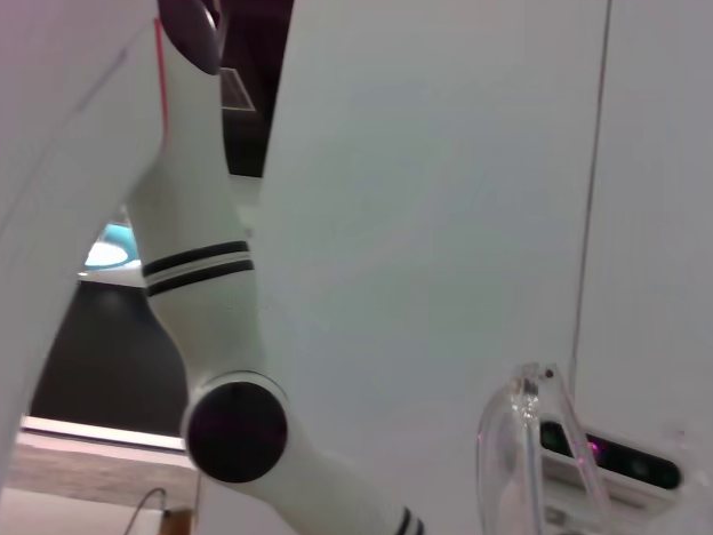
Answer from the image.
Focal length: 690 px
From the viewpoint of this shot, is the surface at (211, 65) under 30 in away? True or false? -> True.
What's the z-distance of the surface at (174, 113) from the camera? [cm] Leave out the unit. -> 39.7
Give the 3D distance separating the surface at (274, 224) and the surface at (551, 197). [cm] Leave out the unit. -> 31.3
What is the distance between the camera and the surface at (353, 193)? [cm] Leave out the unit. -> 79.4
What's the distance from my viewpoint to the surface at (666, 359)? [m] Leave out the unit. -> 0.723
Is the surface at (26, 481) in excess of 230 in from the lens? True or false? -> False.
